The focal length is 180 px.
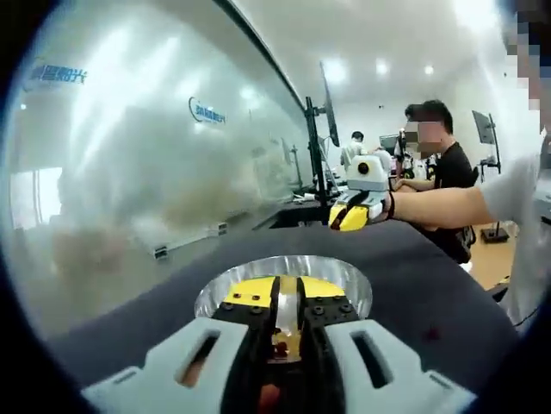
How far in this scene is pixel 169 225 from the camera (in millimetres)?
501

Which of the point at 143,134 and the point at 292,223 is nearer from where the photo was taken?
the point at 143,134

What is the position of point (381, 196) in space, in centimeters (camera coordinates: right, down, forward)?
(17.7, -0.9, 28.5)

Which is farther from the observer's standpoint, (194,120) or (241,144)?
(241,144)

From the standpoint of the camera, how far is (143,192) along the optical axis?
1.319 feet

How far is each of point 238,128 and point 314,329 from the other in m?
1.017

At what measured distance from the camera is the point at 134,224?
0.367 m

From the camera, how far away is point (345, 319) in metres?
0.063

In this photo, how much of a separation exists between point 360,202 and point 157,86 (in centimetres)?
66.2

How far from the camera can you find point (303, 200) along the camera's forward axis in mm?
1652

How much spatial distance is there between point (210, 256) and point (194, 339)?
59.8 cm

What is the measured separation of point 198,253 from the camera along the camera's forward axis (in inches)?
24.40

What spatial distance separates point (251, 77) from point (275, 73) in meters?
0.723

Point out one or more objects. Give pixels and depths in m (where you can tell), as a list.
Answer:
- steel bowl (353, 286): 0.202 m
- dark table (448, 285)
- small red candy (280, 349)

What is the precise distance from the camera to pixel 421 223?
0.321 m

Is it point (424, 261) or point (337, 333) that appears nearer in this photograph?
point (337, 333)

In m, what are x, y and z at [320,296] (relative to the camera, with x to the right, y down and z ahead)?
(0.021, 0.049, 0.084)

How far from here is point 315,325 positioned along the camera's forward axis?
61mm
